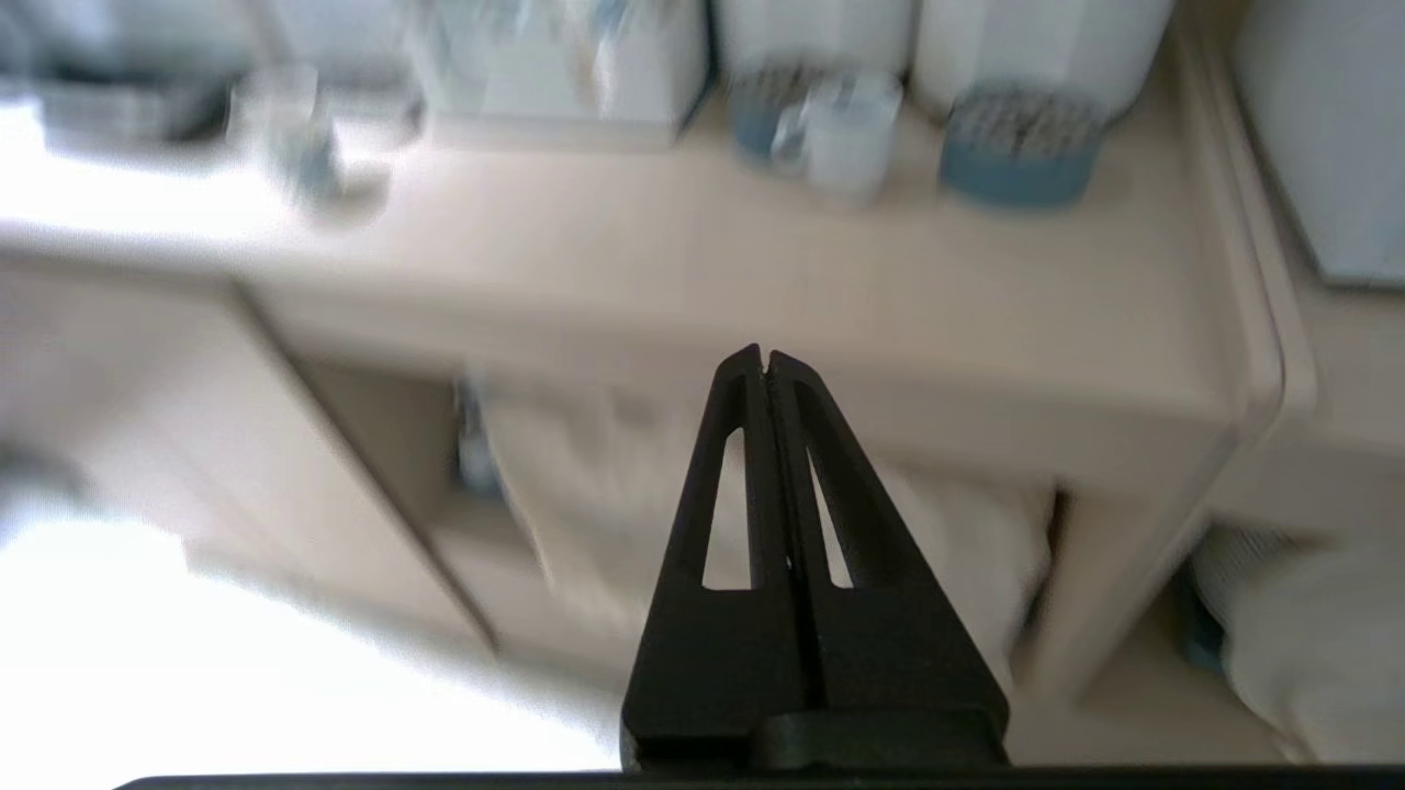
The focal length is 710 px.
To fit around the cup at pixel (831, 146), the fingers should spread 0.09 m.
